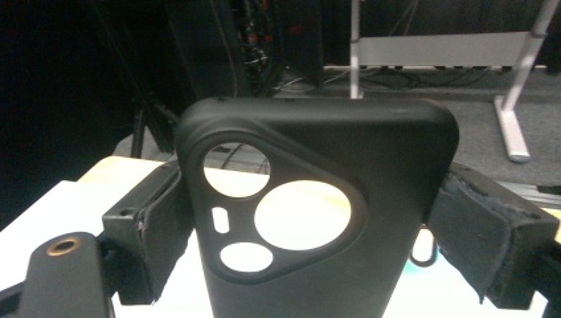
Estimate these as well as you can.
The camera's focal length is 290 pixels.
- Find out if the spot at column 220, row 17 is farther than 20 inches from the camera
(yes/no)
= yes
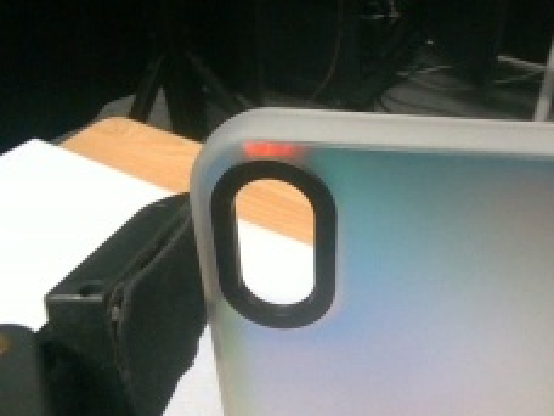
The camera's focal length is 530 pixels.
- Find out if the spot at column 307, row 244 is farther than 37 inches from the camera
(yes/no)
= no
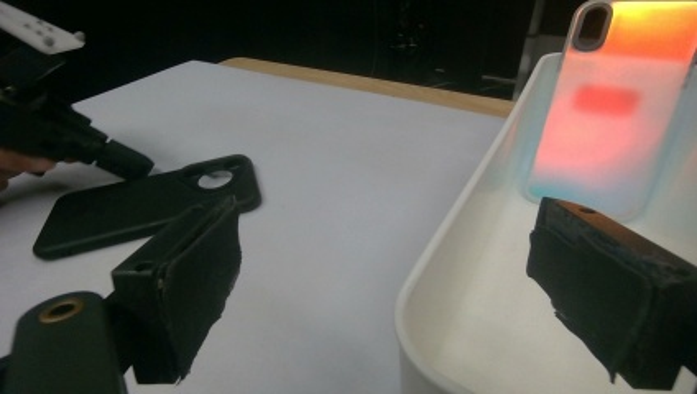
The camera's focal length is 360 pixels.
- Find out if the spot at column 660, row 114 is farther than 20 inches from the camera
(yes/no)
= no
